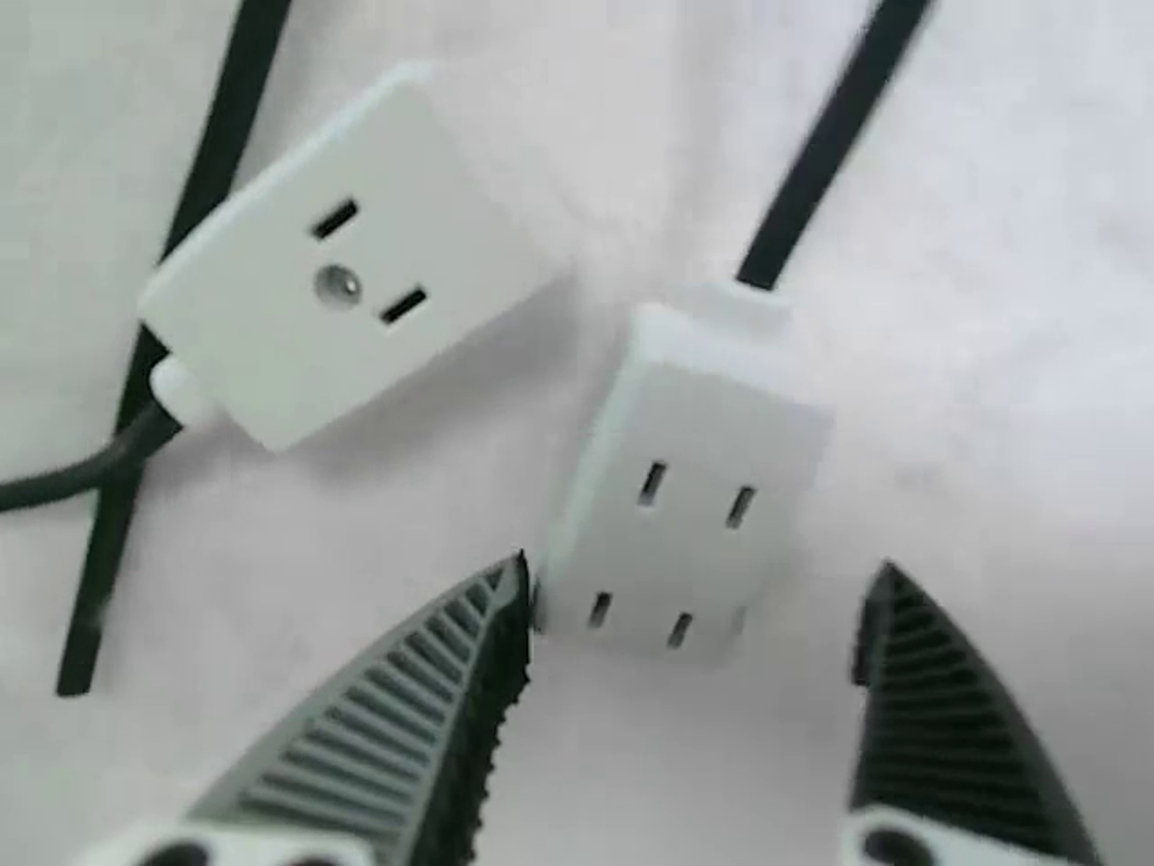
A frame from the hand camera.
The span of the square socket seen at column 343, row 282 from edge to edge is 2.7 centimeters.
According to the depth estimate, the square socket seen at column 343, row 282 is 9.6 centimeters from the camera.
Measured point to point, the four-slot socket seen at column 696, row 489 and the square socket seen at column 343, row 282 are 5.1 centimeters apart.
